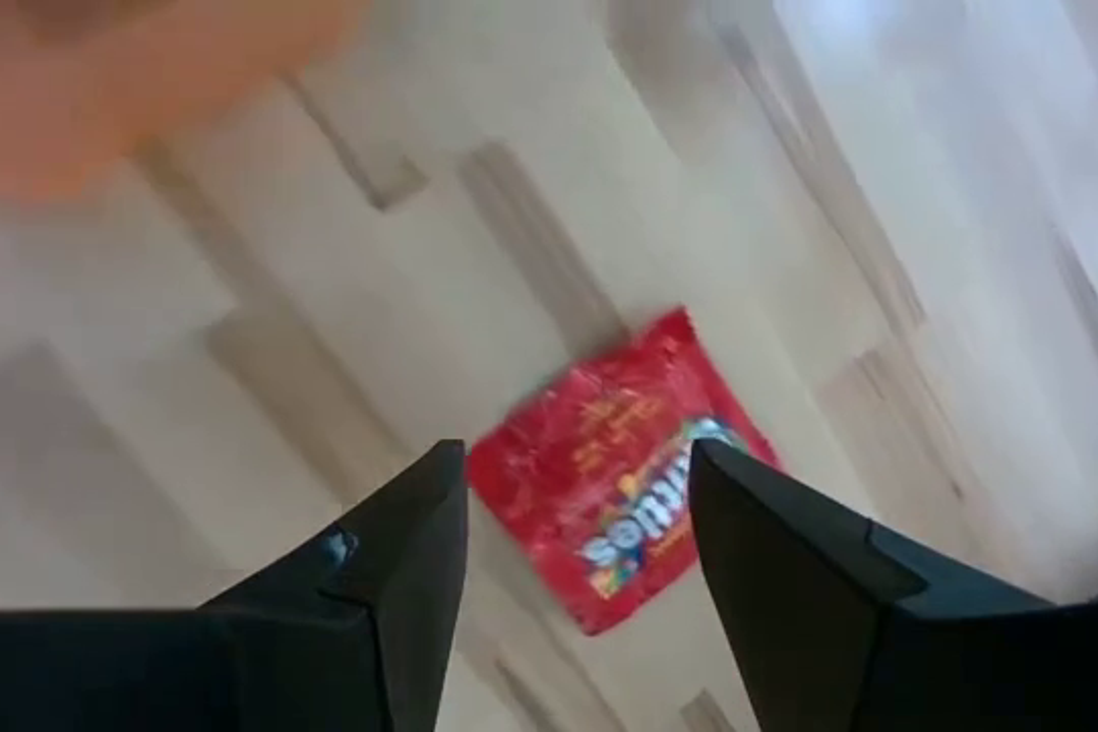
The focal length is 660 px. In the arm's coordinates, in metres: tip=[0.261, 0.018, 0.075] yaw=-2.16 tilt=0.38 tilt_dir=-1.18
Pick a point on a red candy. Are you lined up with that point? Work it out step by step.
Red candy: pixel (580, 466)
Going straight down, the gripper lands at: (507, 410)
Offset right in the image ≈ 0.022 m
Offset up in the image ≈ -0.017 m
Image right, in the arm's axes = (cos(yaw), sin(yaw)) = (cos(-2.16), sin(-2.16)) = (-0.556, -0.831)
Image up, in the arm's axes = (-sin(yaw), cos(yaw)) = (0.831, -0.556)
Move = offset right × image right + offset up × image up = 0.022 × (-0.556, -0.831) + (-0.017) × (0.831, -0.556) = (-0.026, -0.009) m
Target = tip + move = (0.261, 0.018) + (-0.026, -0.009) = (0.235, 0.009) m
Length of the move = √((-0.026)² + (-0.009)²) = 0.028 m
Lined up (within 0.02 m)? 0.028 ≥ 0.02, so no
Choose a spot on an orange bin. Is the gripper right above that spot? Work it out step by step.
Orange bin: pixel (33, 82)
Going straight down, the gripper lands at: (507, 410)
Offset right in the image ≈ -0.119 m
Offset up in the image ≈ 0.084 m
Image right, in the arm's axes = (cos(yaw), sin(yaw)) = (cos(-2.16), sin(-2.16)) = (-0.556, -0.831)
Image up, in the arm's axes = (-sin(yaw), cos(yaw)) = (0.831, -0.556)
Move = offset right × image right + offset up × image up = -0.119 × (-0.556, -0.831) + 0.084 × (0.831, -0.556) = (0.136, 0.052) m
Target = tip + move = (0.261, 0.018) + (0.136, 0.052) = (0.397, 0.070) m
Length of the move = √(0.136² + 0.052²) = 0.146 m
Lined up (within 0.02 m)? 0.146 ≥ 0.02, so no
